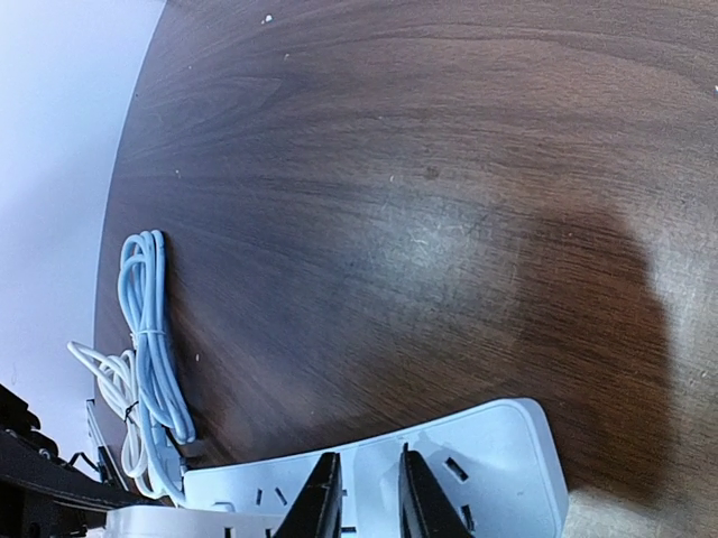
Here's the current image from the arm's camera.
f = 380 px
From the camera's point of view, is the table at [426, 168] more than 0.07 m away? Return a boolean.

True

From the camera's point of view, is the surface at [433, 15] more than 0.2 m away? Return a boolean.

False

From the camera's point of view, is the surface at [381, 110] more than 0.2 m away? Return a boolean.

False

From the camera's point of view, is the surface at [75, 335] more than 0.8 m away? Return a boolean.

False

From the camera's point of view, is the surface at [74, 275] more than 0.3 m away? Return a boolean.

True

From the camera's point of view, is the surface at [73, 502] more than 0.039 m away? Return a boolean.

True

